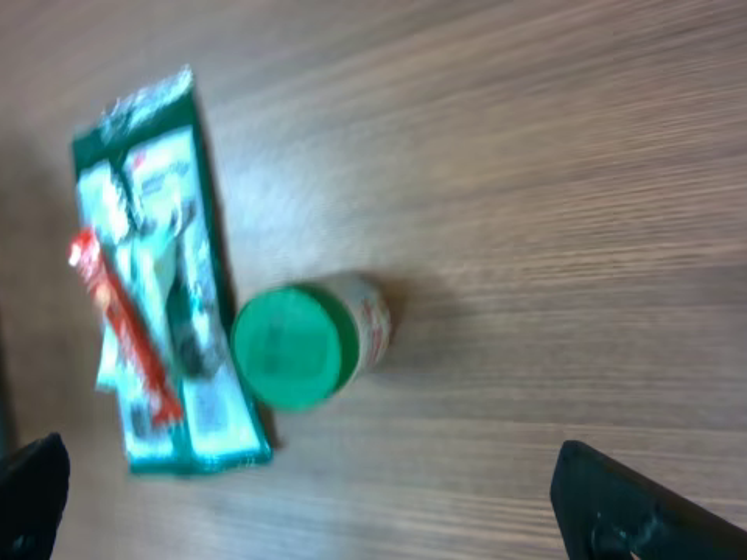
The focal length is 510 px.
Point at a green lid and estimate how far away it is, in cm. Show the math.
Position in the image: (294, 341)
Edge pixels: (232, 347), (357, 347)
Size in the image = 357 − 232 = 125 px
Actual size ≈ 6.8 cm
Depth = focal length × actual size / size in the image = 510 × 6.8 / 125 = 27.7 cm
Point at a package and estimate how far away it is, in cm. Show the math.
Position in the image: (143, 165)
Edge pixels: (117, 104), (195, 472)
Size in the image = √((195 − 117)² + (472 − 104)²) = 376 px
Actual size ≈ 29.9 cm
Depth = focal length × actual size / size in the image = 510 × 29.9 / 376 = 40.6 cm
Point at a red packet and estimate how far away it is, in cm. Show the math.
Position in the image: (87, 259)
Edge pixels: (78, 237), (173, 422)
Size in the image = √((173 − 78)² + (422 − 237)²) = 208 px
Actual size ≈ 15.0 cm
Depth = focal length × actual size / size in the image = 510 × 15.0 / 208 = 36.8 cm
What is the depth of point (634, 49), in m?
0.250
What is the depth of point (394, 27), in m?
0.301
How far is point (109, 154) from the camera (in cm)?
40.4
